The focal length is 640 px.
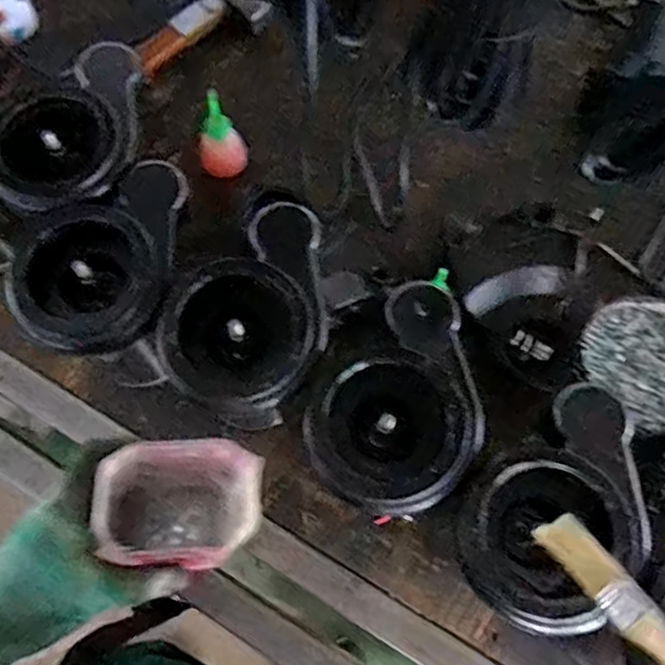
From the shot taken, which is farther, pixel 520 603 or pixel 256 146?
pixel 256 146

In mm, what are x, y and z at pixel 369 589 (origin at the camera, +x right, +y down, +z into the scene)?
(34, 236, 583)

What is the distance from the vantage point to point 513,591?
0.410 m

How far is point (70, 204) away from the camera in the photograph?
0.505 m

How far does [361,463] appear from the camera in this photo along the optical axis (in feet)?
1.471

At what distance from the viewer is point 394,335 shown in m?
0.475

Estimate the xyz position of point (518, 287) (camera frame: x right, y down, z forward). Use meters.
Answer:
(0.180, -0.044, 0.626)

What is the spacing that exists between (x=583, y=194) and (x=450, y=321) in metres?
0.328

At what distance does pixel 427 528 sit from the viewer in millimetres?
583

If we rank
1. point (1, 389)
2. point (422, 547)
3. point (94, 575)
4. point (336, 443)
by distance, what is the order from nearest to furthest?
point (94, 575) < point (336, 443) < point (422, 547) < point (1, 389)

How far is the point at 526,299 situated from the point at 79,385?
458 millimetres

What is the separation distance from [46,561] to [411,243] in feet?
1.558

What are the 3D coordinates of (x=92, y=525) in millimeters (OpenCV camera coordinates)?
(-143, 115, 372)

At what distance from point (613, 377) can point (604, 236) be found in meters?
0.166

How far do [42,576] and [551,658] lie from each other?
16.42 inches

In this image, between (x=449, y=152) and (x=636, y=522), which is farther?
(x=449, y=152)

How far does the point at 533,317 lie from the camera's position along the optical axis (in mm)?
628

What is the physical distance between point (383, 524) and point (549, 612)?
204mm

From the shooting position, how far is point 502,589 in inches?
16.22

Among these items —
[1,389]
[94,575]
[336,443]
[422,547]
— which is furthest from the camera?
[1,389]

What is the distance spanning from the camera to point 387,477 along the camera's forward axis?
45.0 centimetres

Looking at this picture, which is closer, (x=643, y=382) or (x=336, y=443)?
(x=336, y=443)

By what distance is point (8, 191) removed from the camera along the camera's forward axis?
540mm
